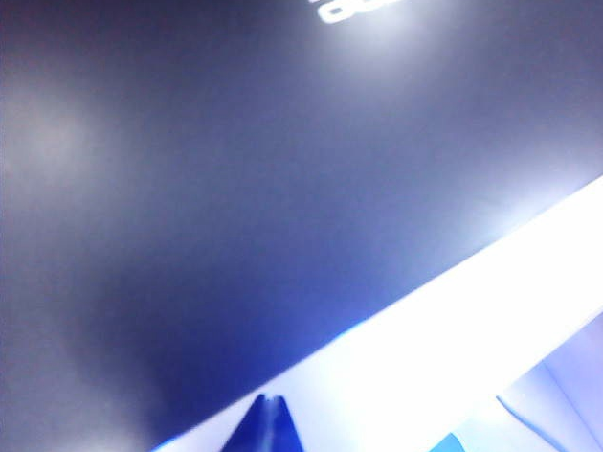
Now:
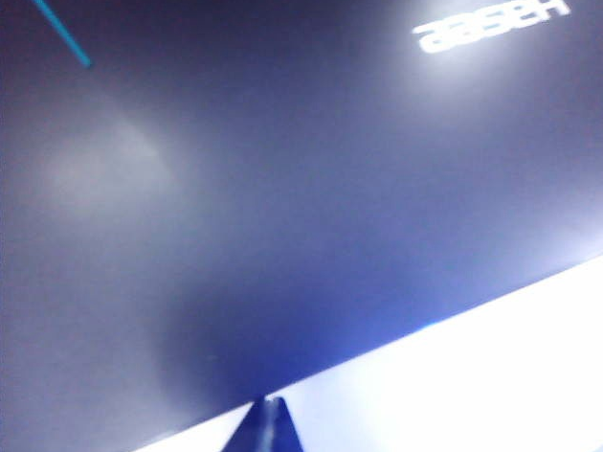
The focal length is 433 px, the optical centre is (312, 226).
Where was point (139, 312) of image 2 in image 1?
out of view
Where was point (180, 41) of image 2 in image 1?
out of view
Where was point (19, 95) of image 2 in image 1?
out of view
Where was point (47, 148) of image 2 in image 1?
out of view
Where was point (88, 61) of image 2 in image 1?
out of view
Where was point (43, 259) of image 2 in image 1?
out of view
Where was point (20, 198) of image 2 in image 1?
out of view
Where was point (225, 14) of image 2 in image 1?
out of view
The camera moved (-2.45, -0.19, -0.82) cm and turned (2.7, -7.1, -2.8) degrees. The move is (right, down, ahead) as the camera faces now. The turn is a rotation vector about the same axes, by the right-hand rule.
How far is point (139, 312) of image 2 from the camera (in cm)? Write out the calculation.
Same point in image 1: out of view, so can't triangulate
Depth ≈ 11.0 cm
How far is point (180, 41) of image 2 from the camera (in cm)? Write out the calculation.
Same point in image 1: out of view, so can't triangulate
Depth ≈ 14.2 cm
